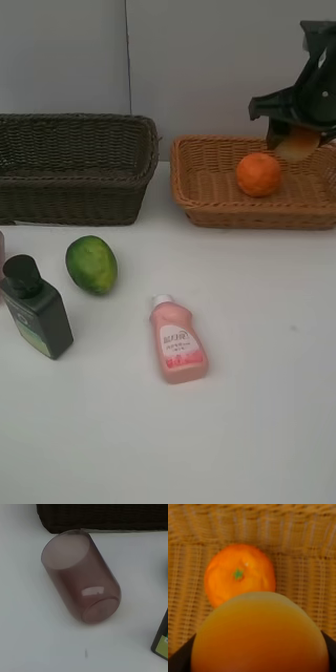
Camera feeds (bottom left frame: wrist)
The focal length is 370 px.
1. Estimate the camera's range to the mauve cup located at (80, 579).
0.410 metres
2. Need depth of the dark basket located at (130, 504) from the camera.
0.500 metres
3. Estimate how far from the lens the point at (149, 591) is.
0.483 metres
4. Between the dark basket located at (130, 504) and the mauve cup located at (80, 579), how far is it?
0.146 metres
5. Length of the straight line joining the point at (156, 572) and the point at (41, 590)?
0.154 metres
6. How distant is the point at (74, 665) from the point at (7, 540)?
0.211 metres
7. Given the point at (31, 509) and the point at (41, 590), return the one farther from the camera.
the point at (31, 509)
